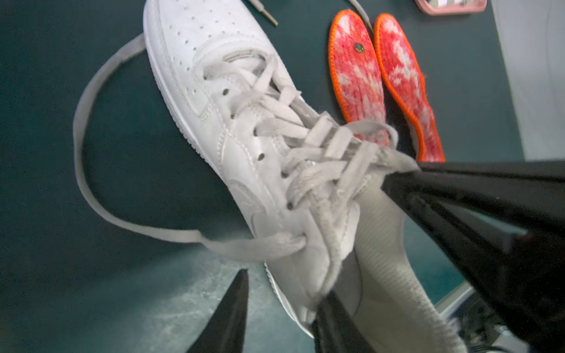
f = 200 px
Q1. am i left of the shoe at (240, 94)
[1] No
[2] Yes
A1. [1] No

Q2. Compute the distance along the gripper's forward axis from the finger tips to the shoe at (240, 94).
[1] 6.2 centimeters
[2] 3.6 centimeters
A2. [1] 6.2 centimeters

